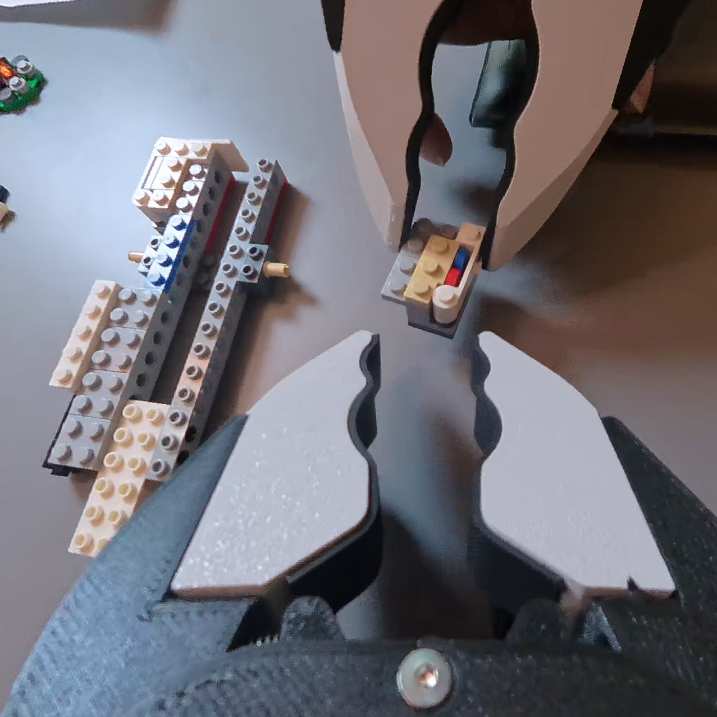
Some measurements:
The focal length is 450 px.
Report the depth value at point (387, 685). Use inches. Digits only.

1.9

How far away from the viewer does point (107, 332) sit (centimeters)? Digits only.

17.2

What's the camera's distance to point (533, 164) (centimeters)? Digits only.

12.0

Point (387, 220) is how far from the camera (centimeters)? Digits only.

14.1

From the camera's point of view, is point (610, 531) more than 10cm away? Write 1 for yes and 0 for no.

0

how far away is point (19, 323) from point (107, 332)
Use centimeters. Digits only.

6.0

